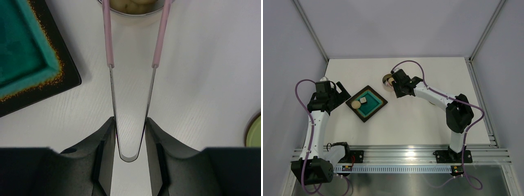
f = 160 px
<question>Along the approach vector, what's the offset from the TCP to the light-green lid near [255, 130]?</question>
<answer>Looks like 0.042 meters.</answer>
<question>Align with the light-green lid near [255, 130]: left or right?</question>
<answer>For the light-green lid near [255, 130], it's right.</answer>
